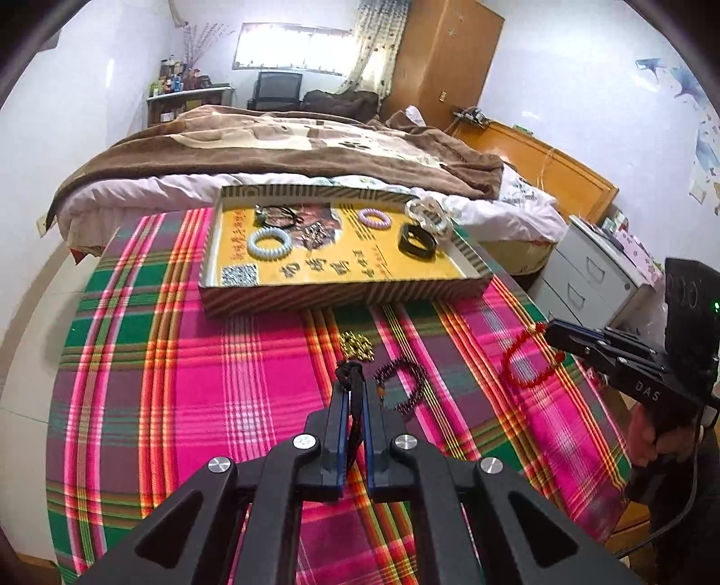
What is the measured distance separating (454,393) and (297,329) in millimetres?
148

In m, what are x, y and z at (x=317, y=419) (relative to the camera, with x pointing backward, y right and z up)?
(-0.087, -0.013, -0.035)

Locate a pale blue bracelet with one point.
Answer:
(269, 243)

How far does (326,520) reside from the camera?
0.443 feet

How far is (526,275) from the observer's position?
3.334ft

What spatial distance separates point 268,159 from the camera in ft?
2.202

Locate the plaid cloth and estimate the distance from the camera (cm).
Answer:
(180, 360), 18.6 cm

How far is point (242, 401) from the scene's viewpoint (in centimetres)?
18.0

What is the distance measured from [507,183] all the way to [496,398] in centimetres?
128.9

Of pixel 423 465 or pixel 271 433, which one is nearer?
pixel 423 465

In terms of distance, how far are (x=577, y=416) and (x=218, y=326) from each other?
388 millimetres

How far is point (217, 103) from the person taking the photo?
5.314ft

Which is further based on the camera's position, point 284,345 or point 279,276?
point 279,276

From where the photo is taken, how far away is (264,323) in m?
0.233

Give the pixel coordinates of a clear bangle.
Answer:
(428, 215)

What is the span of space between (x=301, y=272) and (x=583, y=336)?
26.9 centimetres

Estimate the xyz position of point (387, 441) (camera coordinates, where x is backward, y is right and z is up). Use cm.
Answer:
(-7.5, 0.9, -3.7)

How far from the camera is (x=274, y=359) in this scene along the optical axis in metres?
0.210

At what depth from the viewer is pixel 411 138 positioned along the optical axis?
1490 millimetres

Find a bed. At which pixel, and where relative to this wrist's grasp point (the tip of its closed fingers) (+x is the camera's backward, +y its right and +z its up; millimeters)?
[279,149], offset (-647, -258, 587)

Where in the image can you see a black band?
(416,241)

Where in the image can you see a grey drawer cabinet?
[594, 275]
